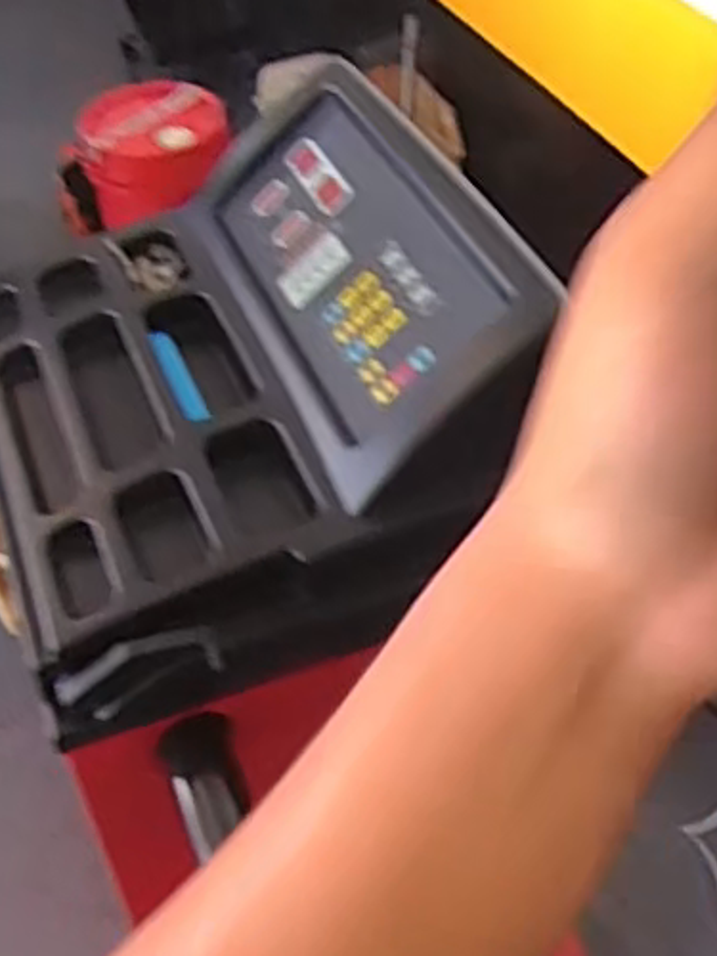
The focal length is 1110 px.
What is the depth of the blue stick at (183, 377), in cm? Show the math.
Edges: (156, 330), (201, 421)
Real size ~ 9.7 cm
Size in pixels = sqrt((201 - 156)**2 + (421 - 330)**2) = 102 px
Depth = focal length * real size / size in pixels = 1110 * 9.7 / 102 = 105.6 cm
